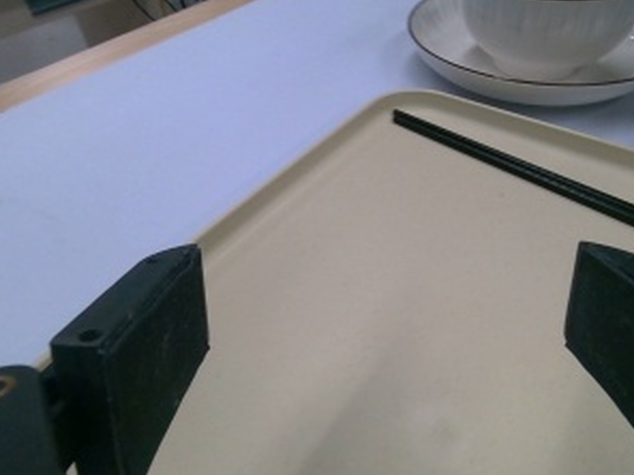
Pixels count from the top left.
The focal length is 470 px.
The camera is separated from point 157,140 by 12 inches.
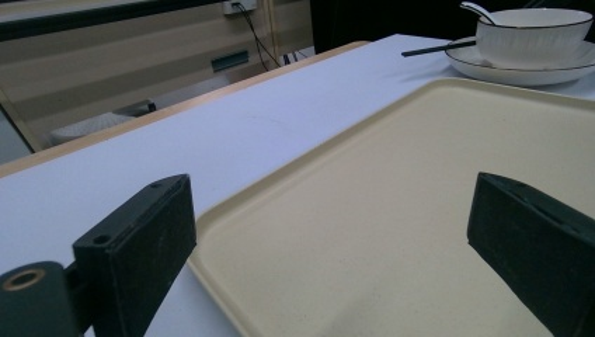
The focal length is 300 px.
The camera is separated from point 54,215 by 10 inches.
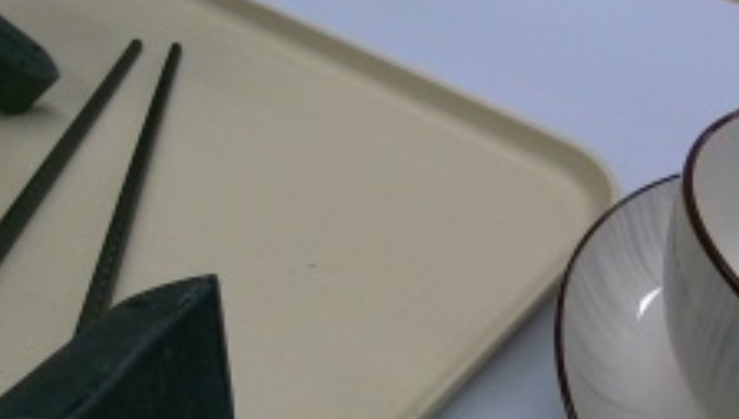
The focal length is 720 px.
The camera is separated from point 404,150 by 11 inches.
